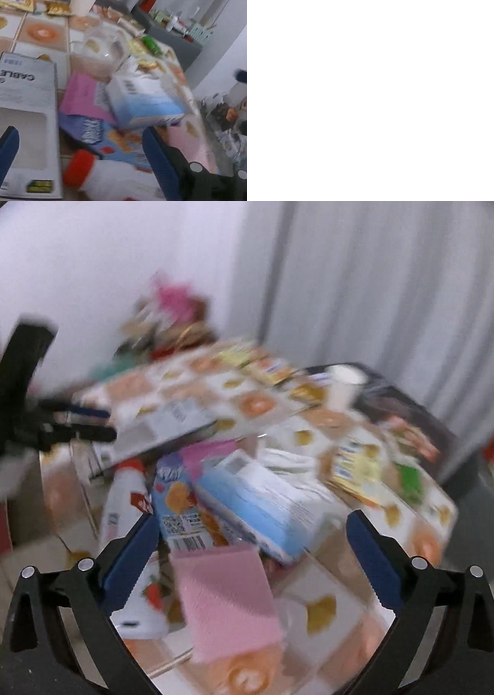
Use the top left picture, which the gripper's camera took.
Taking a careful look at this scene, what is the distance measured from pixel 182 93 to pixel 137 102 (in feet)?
0.800

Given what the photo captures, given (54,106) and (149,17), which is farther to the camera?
(149,17)

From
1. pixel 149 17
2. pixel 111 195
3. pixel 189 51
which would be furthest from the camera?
pixel 189 51

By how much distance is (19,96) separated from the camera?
179 millimetres

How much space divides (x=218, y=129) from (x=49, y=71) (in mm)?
1552

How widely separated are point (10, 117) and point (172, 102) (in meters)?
0.236

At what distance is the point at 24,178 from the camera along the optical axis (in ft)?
0.428

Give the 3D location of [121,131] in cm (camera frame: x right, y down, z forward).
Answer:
(-0.1, 4.2, 25.0)

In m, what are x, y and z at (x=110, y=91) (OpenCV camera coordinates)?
(-0.019, -0.013, 0.264)

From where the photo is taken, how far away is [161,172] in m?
0.092

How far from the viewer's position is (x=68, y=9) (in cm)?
41.6

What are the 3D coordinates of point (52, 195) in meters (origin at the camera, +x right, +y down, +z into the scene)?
(-0.055, 0.082, 0.132)

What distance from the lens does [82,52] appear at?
33.7 cm

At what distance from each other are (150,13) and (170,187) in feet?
4.228

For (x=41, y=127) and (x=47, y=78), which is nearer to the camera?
(x=41, y=127)

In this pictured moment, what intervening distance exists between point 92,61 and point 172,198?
0.939 ft

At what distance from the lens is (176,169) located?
8.2 cm

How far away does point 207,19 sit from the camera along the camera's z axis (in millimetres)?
1419

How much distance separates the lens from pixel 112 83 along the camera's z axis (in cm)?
26.2

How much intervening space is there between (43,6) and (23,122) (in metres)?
0.361

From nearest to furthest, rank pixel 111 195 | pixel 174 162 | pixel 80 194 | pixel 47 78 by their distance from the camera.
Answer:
1. pixel 174 162
2. pixel 111 195
3. pixel 80 194
4. pixel 47 78

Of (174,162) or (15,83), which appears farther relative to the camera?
(15,83)

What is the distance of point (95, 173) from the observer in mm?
158
